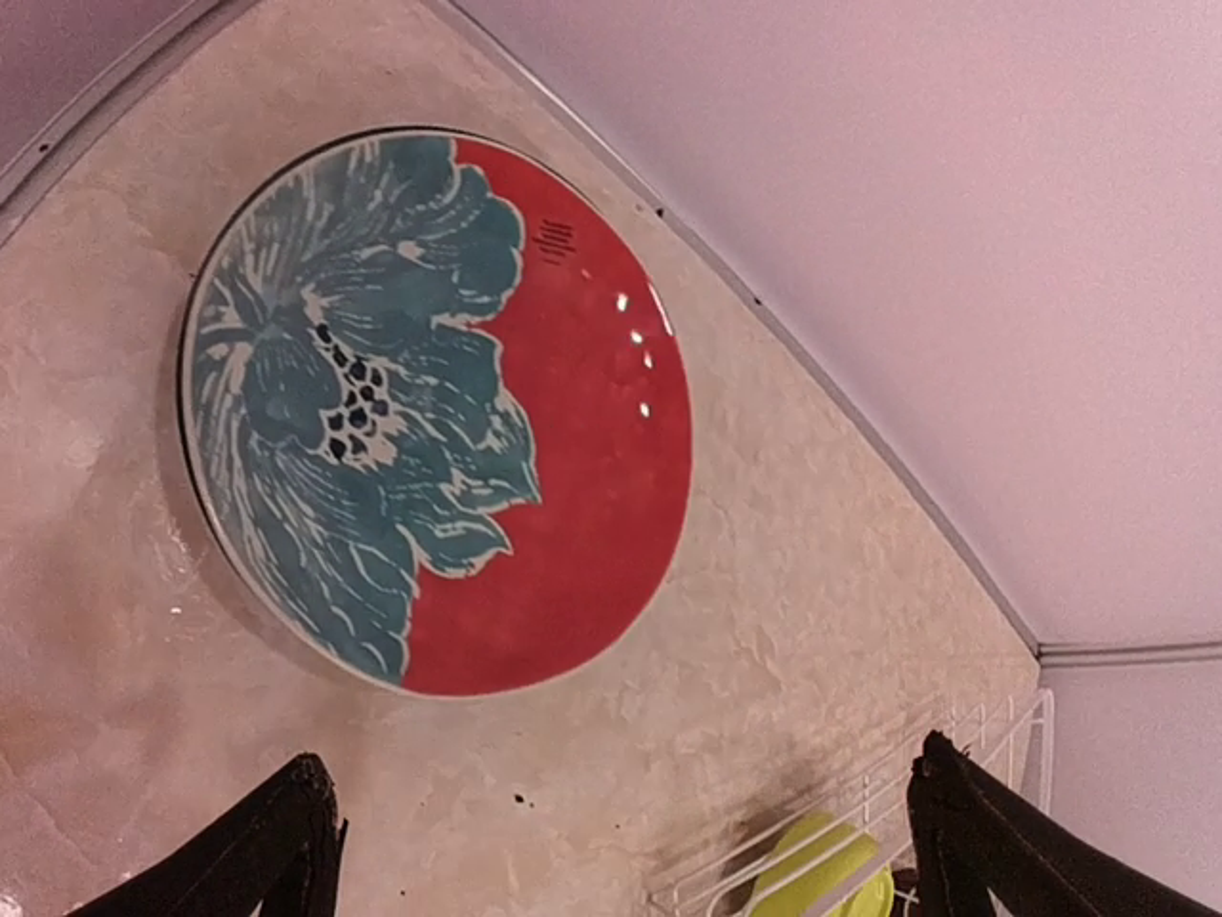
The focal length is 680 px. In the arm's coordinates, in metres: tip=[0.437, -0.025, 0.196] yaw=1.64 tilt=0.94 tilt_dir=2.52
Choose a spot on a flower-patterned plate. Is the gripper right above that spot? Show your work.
Flower-patterned plate: pixel (434, 386)
Where the gripper would land: (306, 679)
Offset right in the image ~ 0.033 m
Offset up in the image ~ 0.109 m
Image right, in the arm's axes = (cos(yaw), sin(yaw)) = (cos(1.64), sin(1.64)) = (-0.069, 0.998)
Image up, in the arm's axes = (-sin(yaw), cos(yaw)) = (-0.998, -0.069)
Move = offset right * image right + offset up * image up = 0.033 * (-0.069, 0.998) + 0.109 * (-0.998, -0.069) = (-0.111, 0.025) m
Goal = tip + move = (0.437, -0.025) + (-0.111, 0.025) = (0.326, 0.000) m
Distance to move = sqrt((-0.111)**2 + 0.025**2) = 0.114 m
Lined up (within 0.02 m)? 0.114 >= 0.02, so no
